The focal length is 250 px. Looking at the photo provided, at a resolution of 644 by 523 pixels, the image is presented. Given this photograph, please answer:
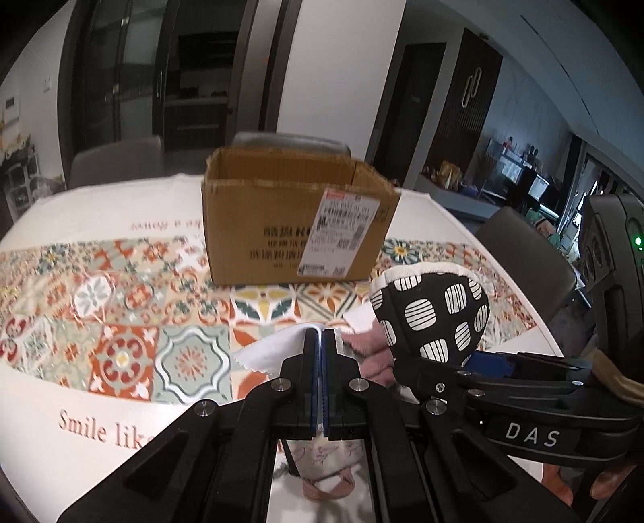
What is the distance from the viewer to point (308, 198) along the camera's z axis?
260 mm

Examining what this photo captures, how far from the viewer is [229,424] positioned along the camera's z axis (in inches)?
2.54

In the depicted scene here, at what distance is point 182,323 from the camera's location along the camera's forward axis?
0.877 feet

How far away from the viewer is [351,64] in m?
1.020

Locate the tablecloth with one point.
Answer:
(121, 322)

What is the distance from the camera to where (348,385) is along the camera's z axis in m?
0.081

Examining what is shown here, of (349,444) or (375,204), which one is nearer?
(349,444)

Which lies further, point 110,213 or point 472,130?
point 472,130

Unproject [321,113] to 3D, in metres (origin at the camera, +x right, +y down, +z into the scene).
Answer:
(0.013, -0.931, 1.219)

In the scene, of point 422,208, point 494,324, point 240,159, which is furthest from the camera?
point 422,208

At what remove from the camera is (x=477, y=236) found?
664 millimetres

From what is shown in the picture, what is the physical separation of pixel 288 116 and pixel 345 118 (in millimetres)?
343

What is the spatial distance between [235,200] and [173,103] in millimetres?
3377

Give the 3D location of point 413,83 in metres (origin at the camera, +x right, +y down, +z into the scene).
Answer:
(1.203, -2.416, 2.278)

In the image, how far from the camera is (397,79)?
2.564 metres

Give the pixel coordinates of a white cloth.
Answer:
(266, 350)

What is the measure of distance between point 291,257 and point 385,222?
13.0 cm

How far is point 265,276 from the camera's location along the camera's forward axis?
325mm

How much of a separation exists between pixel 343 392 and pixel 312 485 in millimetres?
166
